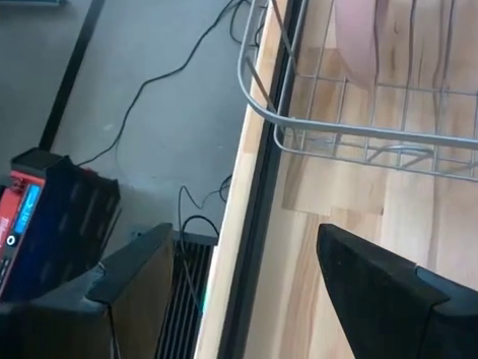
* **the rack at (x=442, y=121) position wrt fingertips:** right 191 mm, then up 4 mm, then forward 195 mm
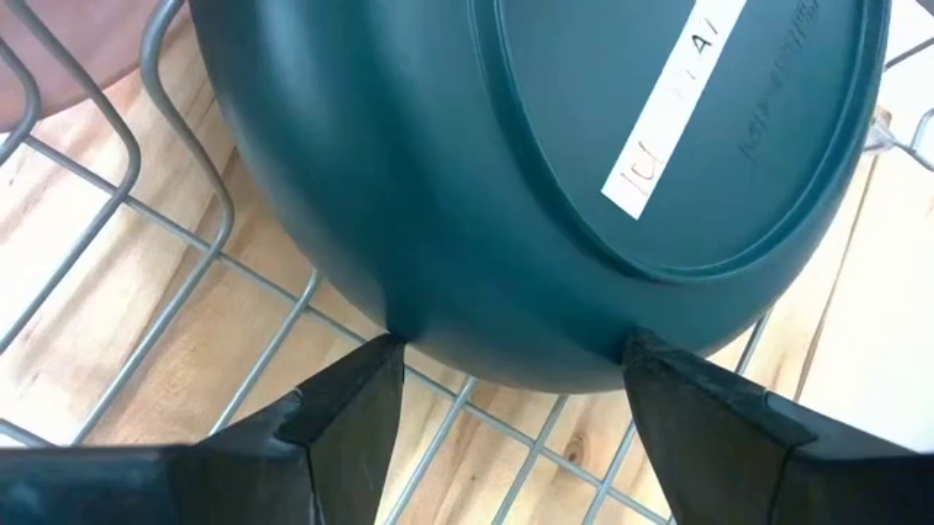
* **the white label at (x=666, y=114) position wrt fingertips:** right 35 mm, then up 51 mm, then forward 18 mm
